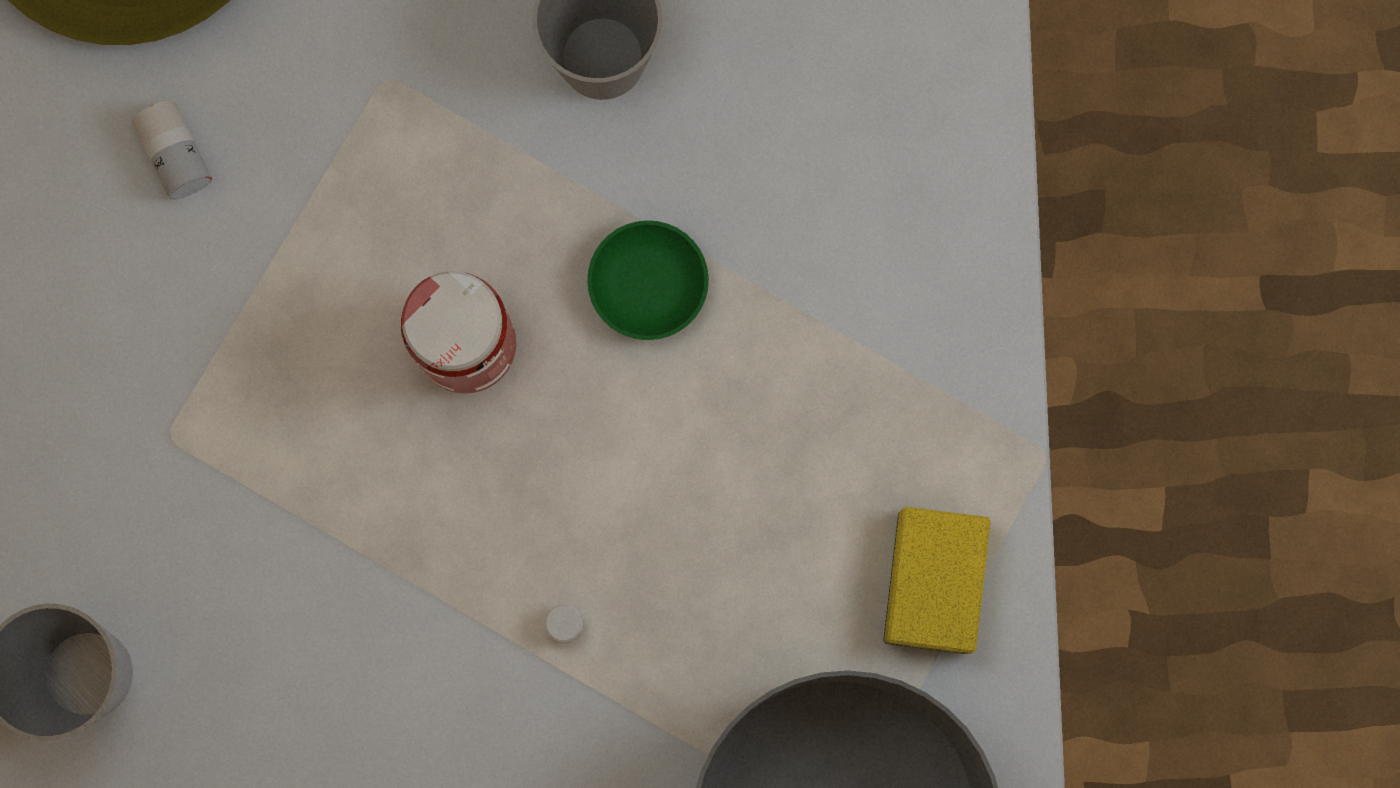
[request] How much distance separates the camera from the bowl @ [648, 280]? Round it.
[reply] 1.7m
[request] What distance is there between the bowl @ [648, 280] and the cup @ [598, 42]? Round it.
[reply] 0.2m
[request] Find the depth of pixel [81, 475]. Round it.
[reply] 1.7m
